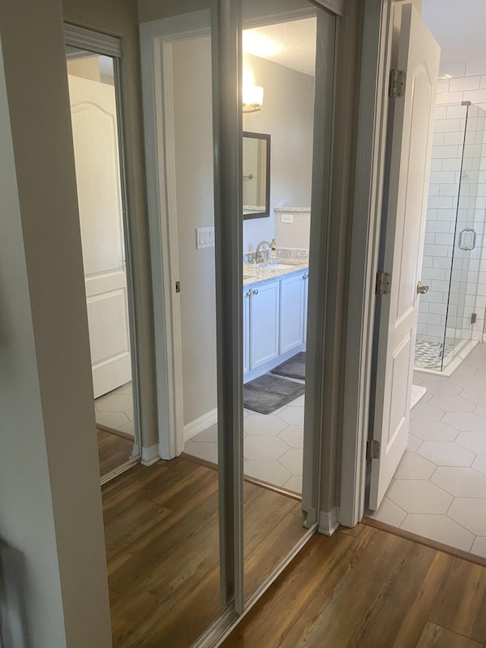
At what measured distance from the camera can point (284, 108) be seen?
2402 millimetres

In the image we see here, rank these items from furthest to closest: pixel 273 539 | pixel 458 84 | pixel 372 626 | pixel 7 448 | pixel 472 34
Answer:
pixel 458 84
pixel 472 34
pixel 273 539
pixel 372 626
pixel 7 448

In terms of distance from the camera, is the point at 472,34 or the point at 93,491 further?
the point at 472,34

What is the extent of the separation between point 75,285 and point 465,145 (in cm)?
428

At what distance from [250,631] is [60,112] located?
1676 mm

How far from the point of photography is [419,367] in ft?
14.0

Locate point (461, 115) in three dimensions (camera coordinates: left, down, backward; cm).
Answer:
(-181, -173, -432)

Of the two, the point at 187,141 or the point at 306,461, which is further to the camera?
the point at 306,461

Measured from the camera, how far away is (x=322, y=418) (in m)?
2.17

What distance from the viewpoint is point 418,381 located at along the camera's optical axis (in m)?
3.99

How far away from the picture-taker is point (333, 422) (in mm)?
2165

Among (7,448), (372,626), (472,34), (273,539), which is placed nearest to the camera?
(7,448)

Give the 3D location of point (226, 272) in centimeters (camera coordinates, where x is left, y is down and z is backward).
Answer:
(5, -15, -155)

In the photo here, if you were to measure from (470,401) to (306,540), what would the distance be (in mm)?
1953

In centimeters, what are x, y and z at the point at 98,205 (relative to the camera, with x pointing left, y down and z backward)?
(41, -33, -147)

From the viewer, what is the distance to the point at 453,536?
2217 millimetres

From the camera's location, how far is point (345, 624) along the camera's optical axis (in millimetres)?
1781

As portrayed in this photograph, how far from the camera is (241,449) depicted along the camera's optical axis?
1.70m

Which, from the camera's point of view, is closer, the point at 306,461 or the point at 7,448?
the point at 7,448

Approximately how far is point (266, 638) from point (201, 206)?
1.44m

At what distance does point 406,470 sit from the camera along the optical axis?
107 inches

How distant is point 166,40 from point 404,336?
5.29ft

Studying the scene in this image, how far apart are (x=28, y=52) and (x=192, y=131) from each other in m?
0.88
